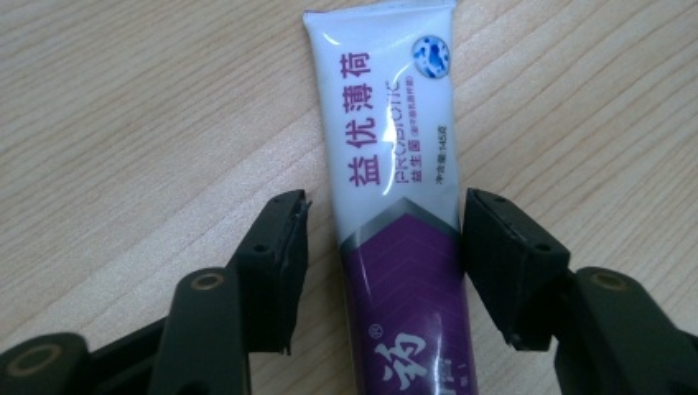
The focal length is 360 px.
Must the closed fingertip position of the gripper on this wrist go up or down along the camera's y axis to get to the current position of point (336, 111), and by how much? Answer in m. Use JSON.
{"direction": "up", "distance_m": 0.031}

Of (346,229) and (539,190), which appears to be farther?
(539,190)

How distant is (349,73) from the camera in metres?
0.099

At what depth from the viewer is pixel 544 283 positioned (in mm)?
66

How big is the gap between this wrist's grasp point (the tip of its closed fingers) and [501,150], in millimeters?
45

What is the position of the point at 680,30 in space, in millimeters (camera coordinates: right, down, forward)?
(112, -57, 121)

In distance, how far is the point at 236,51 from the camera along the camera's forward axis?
0.112 meters

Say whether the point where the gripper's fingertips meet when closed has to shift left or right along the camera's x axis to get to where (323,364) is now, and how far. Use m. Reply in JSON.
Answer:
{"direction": "left", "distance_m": 0.017}

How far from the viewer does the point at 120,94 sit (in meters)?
0.109

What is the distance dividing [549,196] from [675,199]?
0.143ft

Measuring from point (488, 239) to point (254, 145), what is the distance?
72mm

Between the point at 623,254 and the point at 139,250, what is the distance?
15.2 centimetres

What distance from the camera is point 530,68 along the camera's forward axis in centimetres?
11.7

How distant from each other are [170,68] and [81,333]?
8.4cm

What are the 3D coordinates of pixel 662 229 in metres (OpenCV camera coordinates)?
(0.103, 0.010, 0.116)

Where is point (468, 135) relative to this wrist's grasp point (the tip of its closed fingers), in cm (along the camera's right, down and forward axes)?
(2.9, -2.7, 0.1)

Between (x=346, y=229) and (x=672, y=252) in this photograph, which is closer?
(x=346, y=229)

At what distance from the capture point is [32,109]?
10.7 centimetres

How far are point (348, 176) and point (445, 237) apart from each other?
30 millimetres

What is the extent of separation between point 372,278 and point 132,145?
0.276ft

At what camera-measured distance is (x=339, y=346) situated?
0.109m

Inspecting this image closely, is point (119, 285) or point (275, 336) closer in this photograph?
point (275, 336)

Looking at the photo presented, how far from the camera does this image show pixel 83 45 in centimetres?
10.9

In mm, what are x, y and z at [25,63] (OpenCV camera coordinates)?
(-98, -41, 108)

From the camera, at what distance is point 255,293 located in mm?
68
